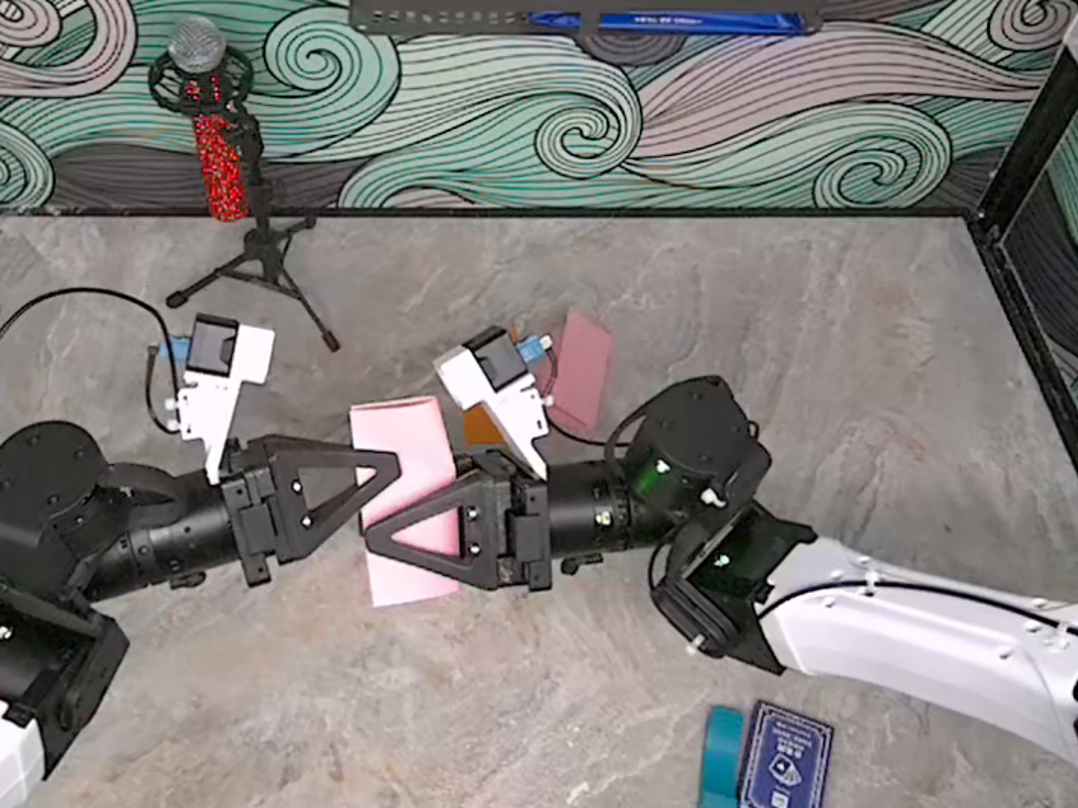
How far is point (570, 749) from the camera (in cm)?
86.3
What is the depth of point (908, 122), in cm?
119.7
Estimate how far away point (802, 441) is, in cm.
104.6
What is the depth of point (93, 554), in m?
0.58
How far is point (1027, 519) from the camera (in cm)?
99.5
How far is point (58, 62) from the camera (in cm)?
112.6
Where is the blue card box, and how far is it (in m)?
(790, 754), 0.839 m
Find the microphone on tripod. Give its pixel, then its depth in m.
(197, 73), 1.016 m
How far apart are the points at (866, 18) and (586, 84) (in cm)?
28.2
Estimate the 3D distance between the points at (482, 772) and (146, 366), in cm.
44.3
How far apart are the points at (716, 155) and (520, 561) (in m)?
0.72
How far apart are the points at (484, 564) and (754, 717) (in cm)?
36.8
